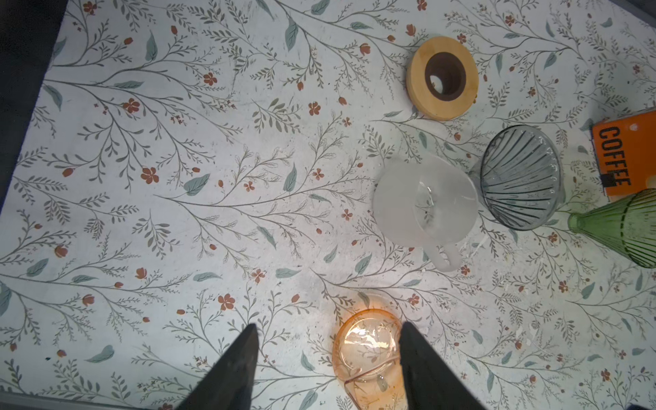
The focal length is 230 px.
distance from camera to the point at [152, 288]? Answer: Estimated at 0.265 metres.
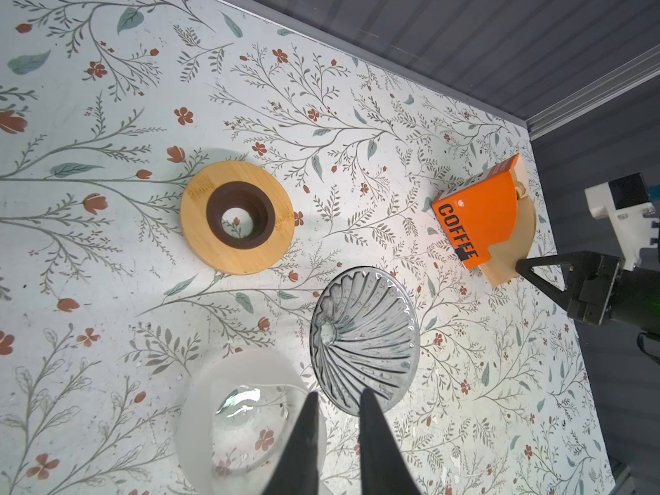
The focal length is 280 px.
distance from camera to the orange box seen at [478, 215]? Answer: Estimated at 0.375 metres.
